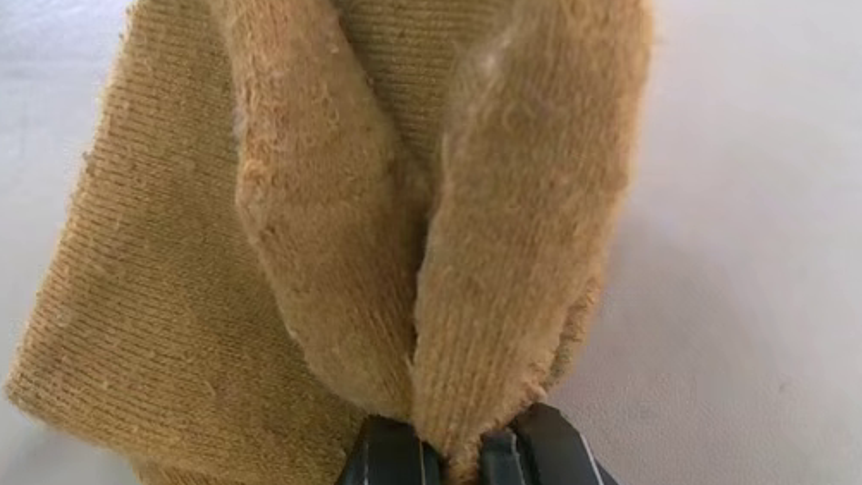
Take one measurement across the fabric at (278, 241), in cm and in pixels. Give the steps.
True span ≈ 7.1 cm
Endpoints: (78, 183), (584, 331)
Span in pixels = √((584 − 78)² + (331 − 183)²) = 527 px
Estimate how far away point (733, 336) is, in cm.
9.9
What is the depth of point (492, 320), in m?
0.07
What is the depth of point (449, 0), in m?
0.07
